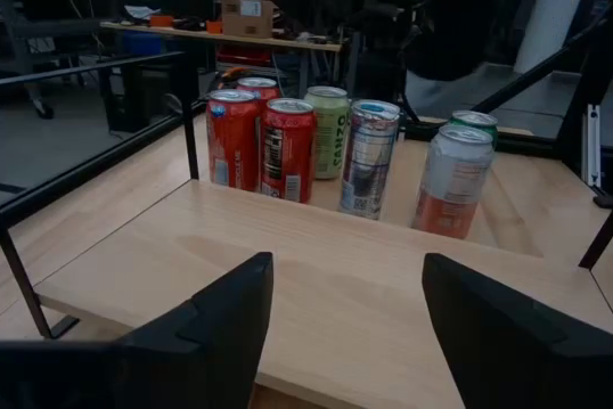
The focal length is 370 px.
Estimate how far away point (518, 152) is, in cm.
71.1
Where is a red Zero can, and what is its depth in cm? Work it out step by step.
Position in the image: (288, 117)
Edge pixels: (261, 150), (313, 150)
Apparent span = 313 - 261 = 52 px
True span ≈ 6.1 cm
Depth = focal length * true span / apparent span = 370 * 6.1 / 52 = 43.4 cm
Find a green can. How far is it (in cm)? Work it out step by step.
Position in the image: (479, 120)
Edge pixels: (455, 111), (497, 134)
Apparent span = sqrt((497 - 455)^2 + (134 - 111)^2) = 48 px
True span ≈ 5.6 cm
Depth = focal length * true span / apparent span = 370 * 5.6 / 48 = 43.2 cm
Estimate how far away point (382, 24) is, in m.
0.62
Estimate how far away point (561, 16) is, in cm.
434.2
